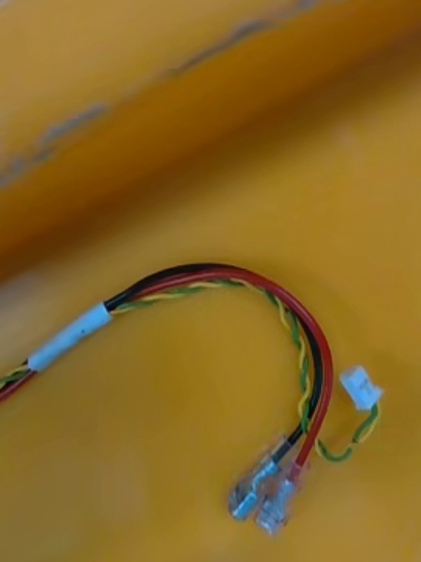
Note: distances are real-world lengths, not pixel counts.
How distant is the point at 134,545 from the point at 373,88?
123 millimetres

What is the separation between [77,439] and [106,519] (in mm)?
23

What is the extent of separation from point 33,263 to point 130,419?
43mm

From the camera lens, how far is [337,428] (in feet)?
0.463

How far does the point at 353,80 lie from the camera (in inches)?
4.89

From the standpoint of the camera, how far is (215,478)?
0.148 m

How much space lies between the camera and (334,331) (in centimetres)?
13.6

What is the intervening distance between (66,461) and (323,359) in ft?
0.225

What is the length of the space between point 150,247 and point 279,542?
0.080 metres

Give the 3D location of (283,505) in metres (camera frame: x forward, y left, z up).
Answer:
(0.147, -0.018, -0.055)

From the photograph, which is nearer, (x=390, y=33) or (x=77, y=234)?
(x=390, y=33)

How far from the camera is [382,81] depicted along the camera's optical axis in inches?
4.87

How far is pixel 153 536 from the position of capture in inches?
6.06

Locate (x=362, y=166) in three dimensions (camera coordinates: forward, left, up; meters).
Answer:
(0.128, -0.032, 0.024)

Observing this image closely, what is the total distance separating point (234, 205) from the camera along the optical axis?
13.3 cm

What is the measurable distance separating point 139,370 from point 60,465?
0.034 meters

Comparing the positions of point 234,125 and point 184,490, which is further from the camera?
point 184,490

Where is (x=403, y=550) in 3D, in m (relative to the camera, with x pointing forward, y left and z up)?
(0.146, -0.048, -0.067)

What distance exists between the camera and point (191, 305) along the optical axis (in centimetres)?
14.0

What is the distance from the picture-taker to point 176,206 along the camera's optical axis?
135 millimetres
